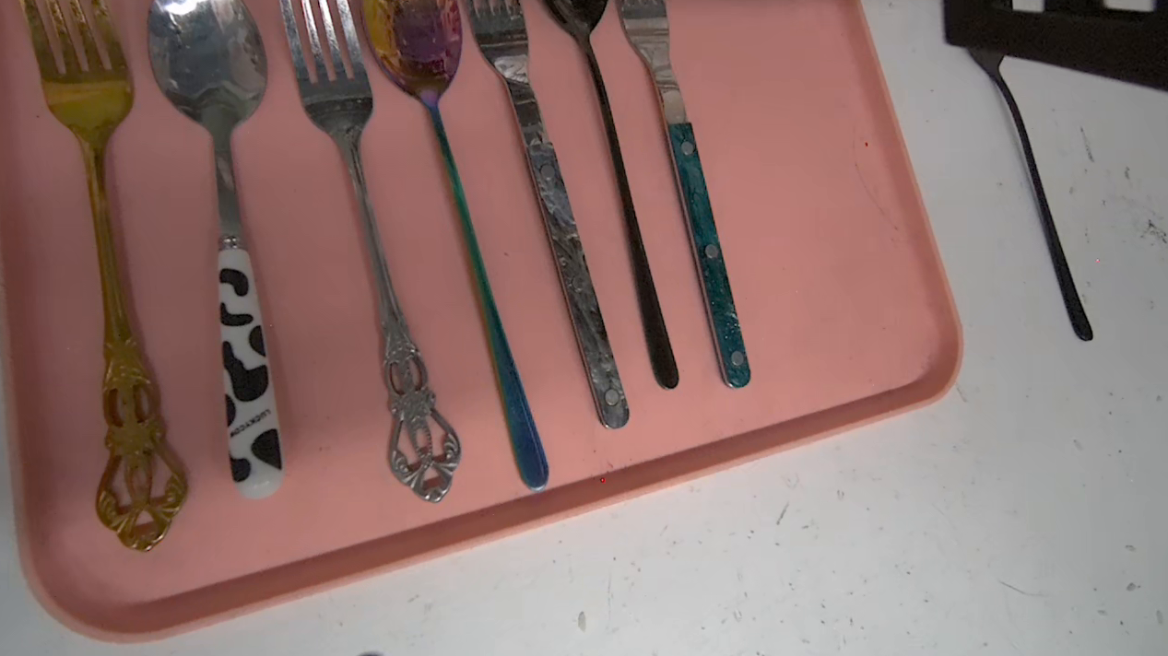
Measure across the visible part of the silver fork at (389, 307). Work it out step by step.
Actual span ≈ 18.3 cm
Edges: (323, 33), (436, 501)
Span in pixels = √((436 - 323)² + (501 - 33)²) = 481 px
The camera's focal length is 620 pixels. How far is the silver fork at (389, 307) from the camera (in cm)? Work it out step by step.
Distance = focal length · actual span / span in pixels = 620 · 18.3 / 481 = 23.6 cm
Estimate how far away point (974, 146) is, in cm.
35.6
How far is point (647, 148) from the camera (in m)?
0.290
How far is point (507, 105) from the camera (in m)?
0.274
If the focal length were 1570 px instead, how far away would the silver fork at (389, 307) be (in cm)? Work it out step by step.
Distance = focal length · actual span / span in pixels = 1570 · 18.3 / 481 = 59.7 cm
